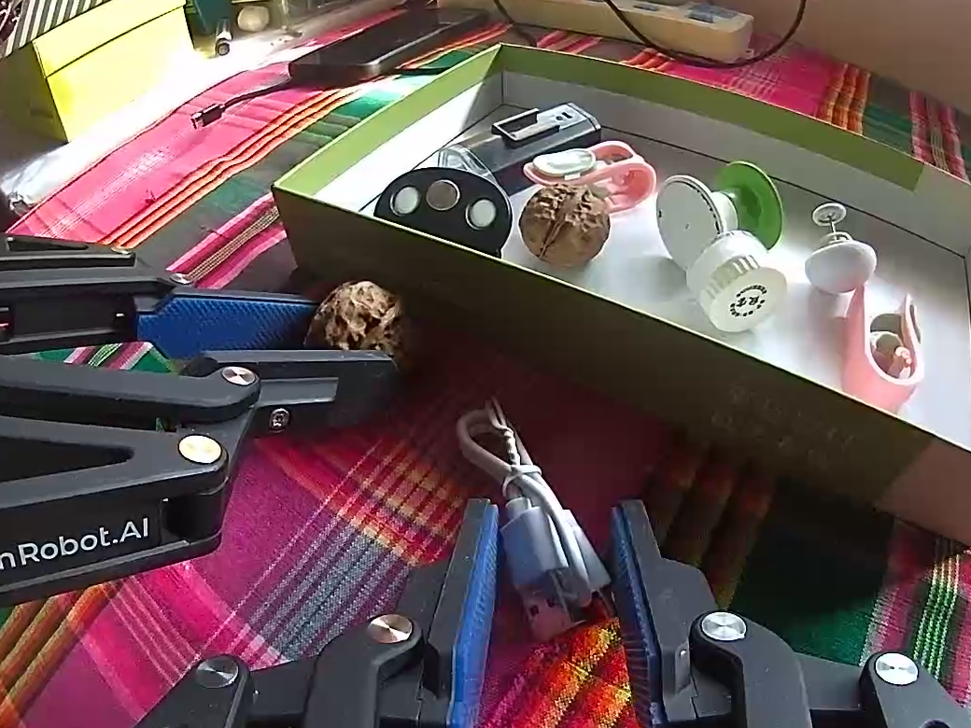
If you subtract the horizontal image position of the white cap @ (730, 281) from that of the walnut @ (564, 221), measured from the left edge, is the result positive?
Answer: no
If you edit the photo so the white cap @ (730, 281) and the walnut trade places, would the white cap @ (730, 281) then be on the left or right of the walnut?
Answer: left
